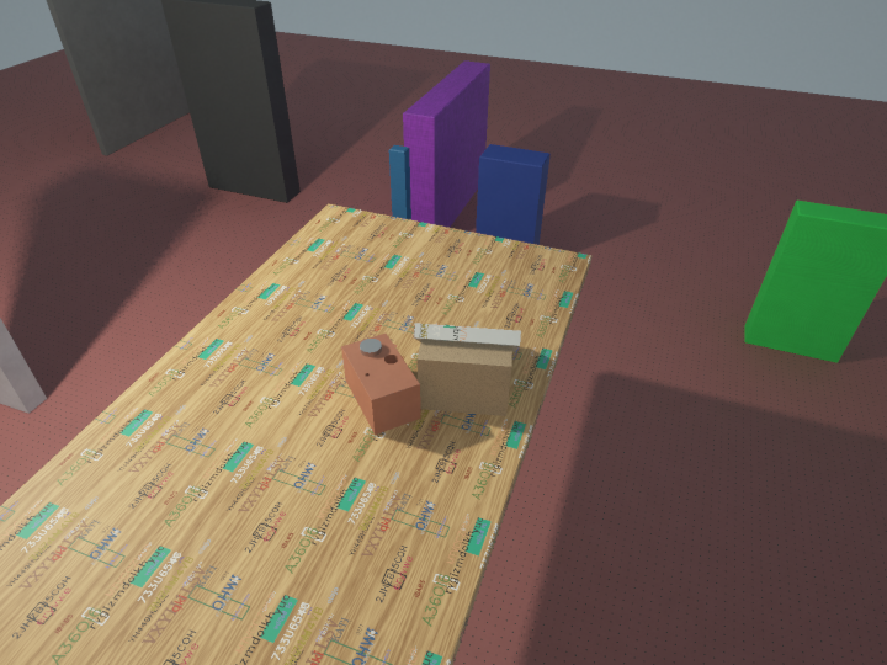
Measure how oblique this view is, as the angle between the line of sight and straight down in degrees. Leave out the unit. 50
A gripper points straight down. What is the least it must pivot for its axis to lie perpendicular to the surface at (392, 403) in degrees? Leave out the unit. 90
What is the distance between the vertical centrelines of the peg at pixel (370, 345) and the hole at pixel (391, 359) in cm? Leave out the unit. 4.0
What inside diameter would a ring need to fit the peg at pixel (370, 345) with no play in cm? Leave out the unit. 3.4
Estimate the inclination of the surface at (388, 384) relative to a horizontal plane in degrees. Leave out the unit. 0
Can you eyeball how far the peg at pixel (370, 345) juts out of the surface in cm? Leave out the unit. 0.9
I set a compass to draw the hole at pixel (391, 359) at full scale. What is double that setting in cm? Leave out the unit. 2.2
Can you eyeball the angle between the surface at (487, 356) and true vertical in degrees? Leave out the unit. 90
